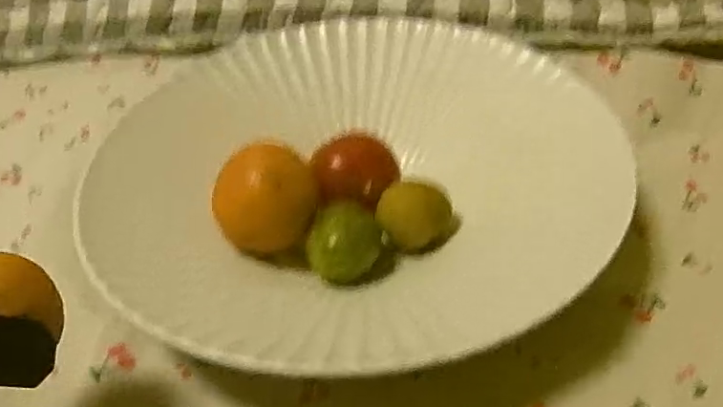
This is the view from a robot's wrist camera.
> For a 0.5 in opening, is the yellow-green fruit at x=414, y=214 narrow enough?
Nope.
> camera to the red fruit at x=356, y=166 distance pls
It's about 26.9 cm away.
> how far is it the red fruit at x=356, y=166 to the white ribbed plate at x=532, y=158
My estimate is 7.2 cm.
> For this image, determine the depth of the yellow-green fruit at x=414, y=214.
Estimated at 25.9 cm.
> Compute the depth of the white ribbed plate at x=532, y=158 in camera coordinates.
Its depth is about 27.5 cm.
